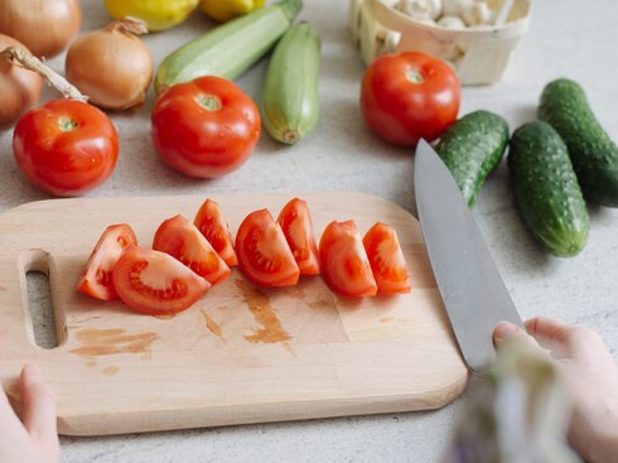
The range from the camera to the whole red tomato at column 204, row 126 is 102.2 cm.
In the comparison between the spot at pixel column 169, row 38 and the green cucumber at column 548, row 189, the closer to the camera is the green cucumber at column 548, row 189.
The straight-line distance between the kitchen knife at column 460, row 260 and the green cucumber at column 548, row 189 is 11.3 cm.
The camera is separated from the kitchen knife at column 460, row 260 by 97.1 cm.
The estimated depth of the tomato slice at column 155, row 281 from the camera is 91.1 cm.
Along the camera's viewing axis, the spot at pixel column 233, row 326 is 91.5 cm out.
